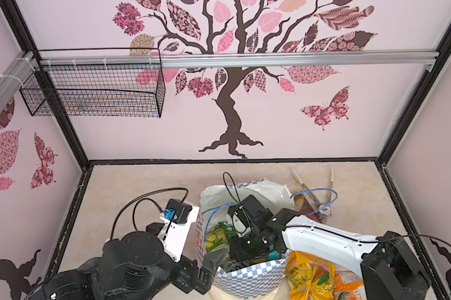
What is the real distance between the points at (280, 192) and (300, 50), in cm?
44.2
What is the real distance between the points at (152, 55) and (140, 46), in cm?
4.0
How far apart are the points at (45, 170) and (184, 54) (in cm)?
58.0
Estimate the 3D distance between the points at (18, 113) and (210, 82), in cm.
56.4
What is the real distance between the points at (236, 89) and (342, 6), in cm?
37.9
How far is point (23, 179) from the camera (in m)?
0.862
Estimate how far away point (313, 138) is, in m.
1.212
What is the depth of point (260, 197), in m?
0.912
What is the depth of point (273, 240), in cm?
66.2
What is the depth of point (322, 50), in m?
0.948
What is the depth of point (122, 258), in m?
0.376
